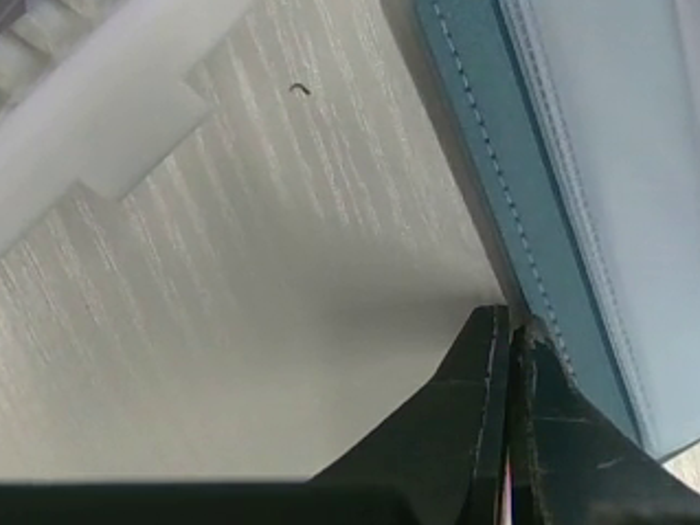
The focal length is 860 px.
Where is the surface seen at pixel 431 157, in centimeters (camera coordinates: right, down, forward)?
(1.3, -1.7, 13.8)

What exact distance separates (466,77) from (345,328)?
0.150 ft

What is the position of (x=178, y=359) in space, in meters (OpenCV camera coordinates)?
(-0.026, 0.015, 0.142)

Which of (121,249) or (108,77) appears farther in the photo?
(121,249)

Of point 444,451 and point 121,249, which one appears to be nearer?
point 444,451

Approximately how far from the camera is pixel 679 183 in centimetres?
14.1

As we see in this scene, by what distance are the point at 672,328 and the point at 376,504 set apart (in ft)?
0.417

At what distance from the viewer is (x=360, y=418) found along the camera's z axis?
15.1cm

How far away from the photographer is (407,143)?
0.137m

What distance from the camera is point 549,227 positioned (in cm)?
14.2

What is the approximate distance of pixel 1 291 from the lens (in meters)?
0.134

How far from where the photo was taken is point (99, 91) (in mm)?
88

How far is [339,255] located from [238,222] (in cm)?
1.7

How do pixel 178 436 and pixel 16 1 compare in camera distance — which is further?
pixel 178 436

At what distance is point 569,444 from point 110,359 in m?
0.079

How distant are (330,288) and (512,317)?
1.28 inches

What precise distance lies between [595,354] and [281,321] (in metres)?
0.056

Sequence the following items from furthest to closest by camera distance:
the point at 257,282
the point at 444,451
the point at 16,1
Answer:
the point at 257,282, the point at 16,1, the point at 444,451

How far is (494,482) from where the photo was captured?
8.1cm

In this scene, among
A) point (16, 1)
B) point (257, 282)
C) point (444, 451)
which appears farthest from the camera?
point (257, 282)

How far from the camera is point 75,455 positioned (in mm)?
144

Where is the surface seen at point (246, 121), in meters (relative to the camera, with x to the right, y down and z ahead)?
(-0.015, -0.021, 0.132)

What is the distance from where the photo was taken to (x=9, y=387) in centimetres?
13.9
